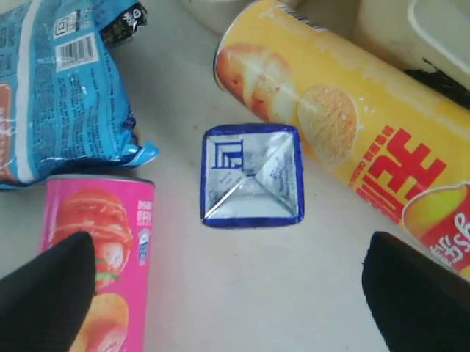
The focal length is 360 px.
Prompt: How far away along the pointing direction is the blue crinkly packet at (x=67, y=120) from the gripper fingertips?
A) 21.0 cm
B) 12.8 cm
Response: B

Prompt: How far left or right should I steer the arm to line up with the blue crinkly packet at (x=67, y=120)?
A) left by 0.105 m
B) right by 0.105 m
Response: A

